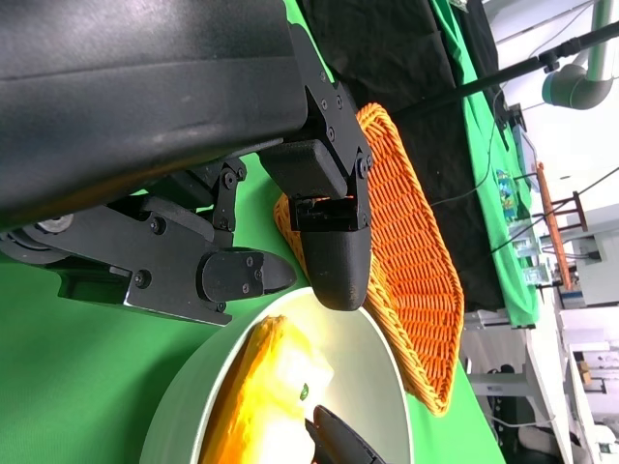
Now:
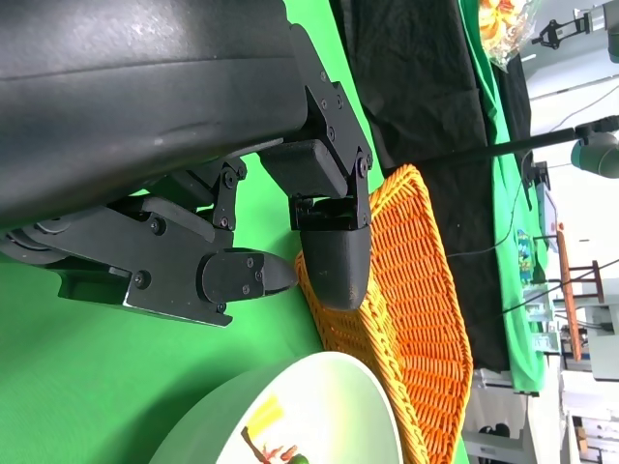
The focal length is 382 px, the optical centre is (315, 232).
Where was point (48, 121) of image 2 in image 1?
on the gripper
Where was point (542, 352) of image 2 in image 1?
[533, 285]
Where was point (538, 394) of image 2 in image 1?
[534, 326]
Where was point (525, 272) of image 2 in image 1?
[508, 210]
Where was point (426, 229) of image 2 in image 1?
[400, 167]
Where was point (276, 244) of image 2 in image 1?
[252, 195]
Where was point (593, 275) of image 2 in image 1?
[574, 205]
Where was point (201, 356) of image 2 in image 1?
hidden
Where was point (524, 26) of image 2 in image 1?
out of view
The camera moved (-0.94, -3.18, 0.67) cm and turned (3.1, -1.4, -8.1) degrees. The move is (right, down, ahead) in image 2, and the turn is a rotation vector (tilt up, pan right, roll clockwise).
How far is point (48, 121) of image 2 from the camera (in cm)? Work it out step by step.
Match in image 1: it moves with the camera, so can't triangulate
Depth by eye ≈ 4.8 cm
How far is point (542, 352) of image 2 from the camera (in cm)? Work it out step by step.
Match in image 1: (533, 285)
Lens distortion: small
Without the rotation = (533, 285) rotated by (-3.1, 1.4, 8.1) degrees = (537, 339)
Shift in y = 339 − 352 = -13 px
Pixels from centre = 339 − 232 = 107 px
Depth = (focal length × move down − pixels from centre × move ahead) / shift = (382 × (-3.18) − 107 × 0.67) / (-13) = (-1214.76 − 71.69) / (-13) = -1286.45 / (-13) = 99.0 cm
